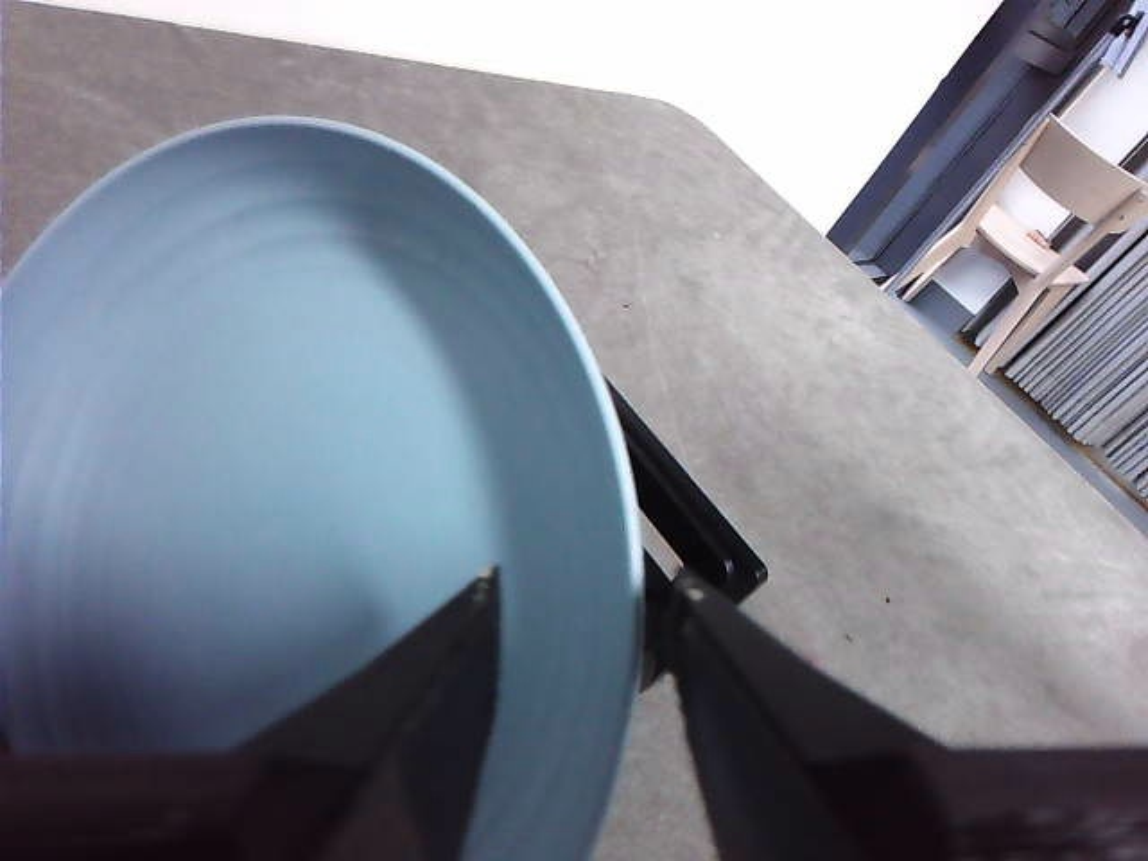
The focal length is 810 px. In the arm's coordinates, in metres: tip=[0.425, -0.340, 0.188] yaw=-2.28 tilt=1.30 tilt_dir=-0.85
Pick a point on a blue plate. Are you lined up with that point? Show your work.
Blue plate: at (289, 451)
Where the gripper would land, going straight down: (537, 665)
Error right in the picture ≈ -0.055 m
Error up in the picture ≈ 0.047 m
Picture right, in the arm's axes = (cos(yaw), sin(yaw)) = (cos(-2.28), sin(-2.28)) = (-0.651, -0.759)
Picture up, in the arm's axes = (-sin(yaw), cos(yaw)) = (0.759, -0.651)
Move = error right × picture right + error up × picture up = -0.055 × (-0.651, -0.759) + 0.047 × (0.759, -0.651) = (0.071, 0.011) m
Target = tip + move = (0.425, -0.340) + (0.071, 0.011) = (0.496, -0.329) m
Length of the move = √(0.071² + 0.011²) = 0.072 m
Lined up (within 0.02 m)? 0.072 ≥ 0.02, so no
